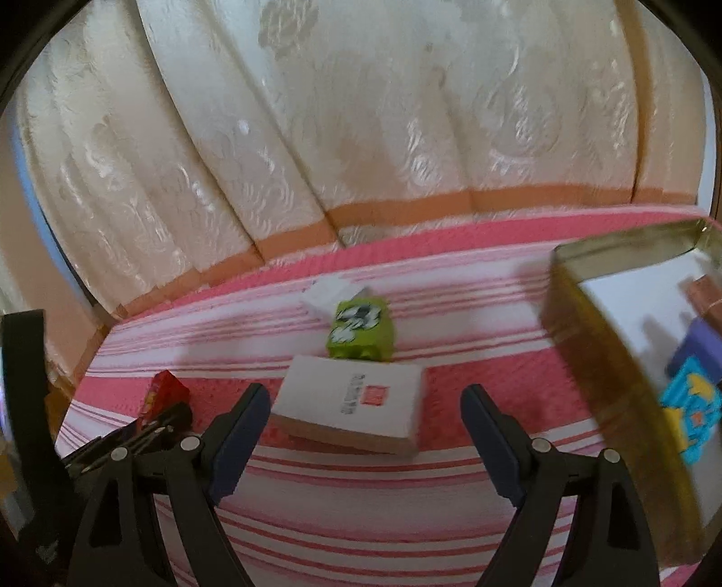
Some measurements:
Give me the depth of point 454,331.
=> The depth is 17.8 centimetres.
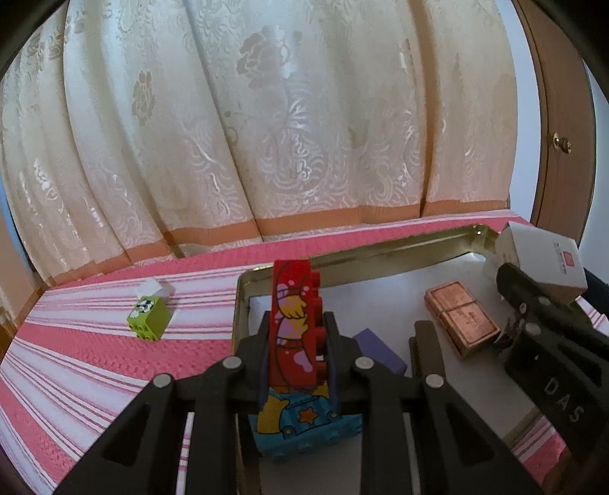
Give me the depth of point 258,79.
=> The depth is 22.0 centimetres.
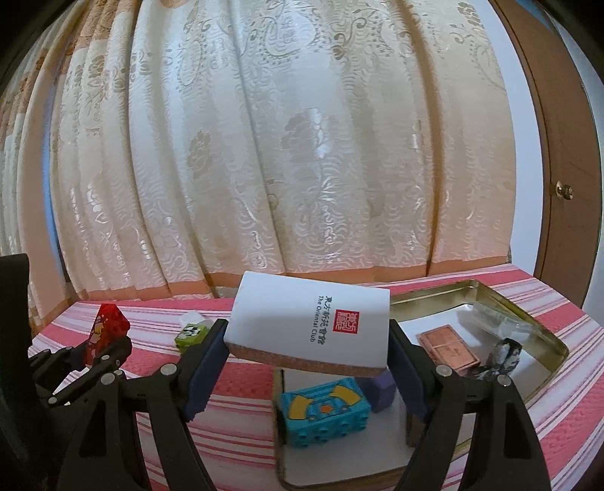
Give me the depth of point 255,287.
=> The depth is 11.2 centimetres.
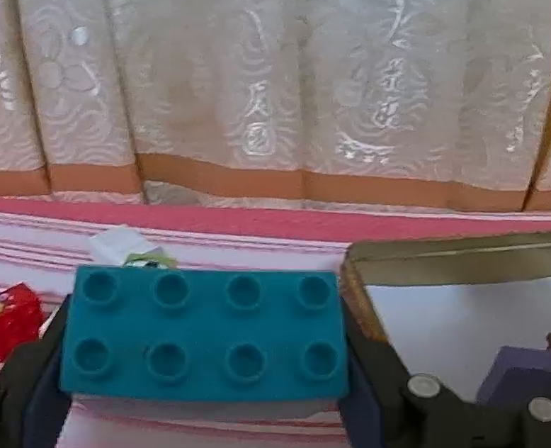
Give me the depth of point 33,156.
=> The depth is 35.7 centimetres.
